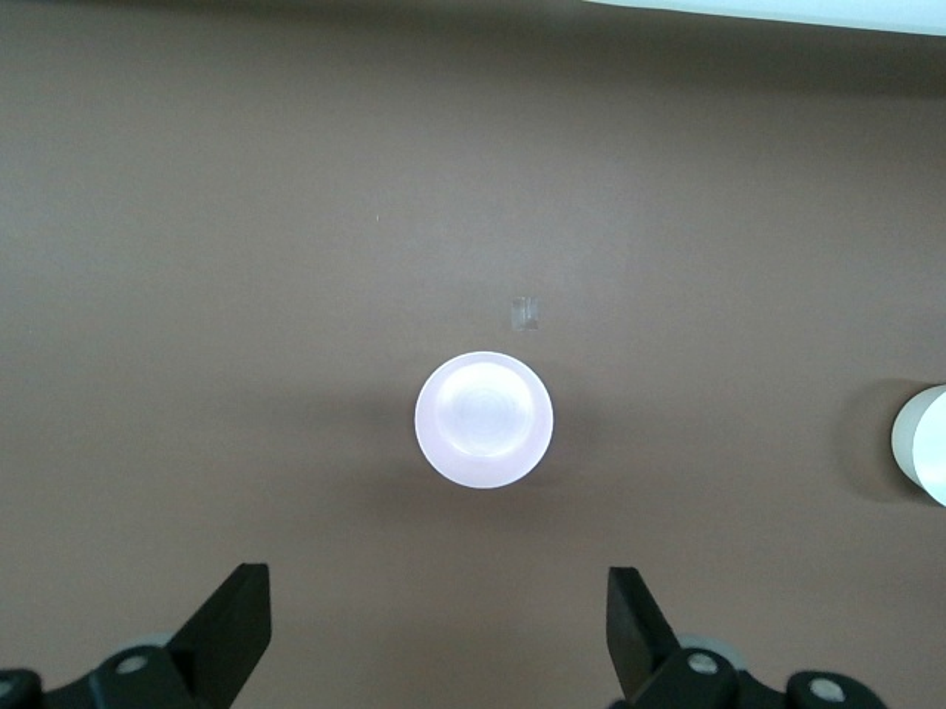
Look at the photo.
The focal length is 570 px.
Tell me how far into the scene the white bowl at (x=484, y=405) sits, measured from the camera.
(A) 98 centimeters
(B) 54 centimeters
(B)
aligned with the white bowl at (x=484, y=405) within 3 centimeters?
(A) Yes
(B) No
(A)
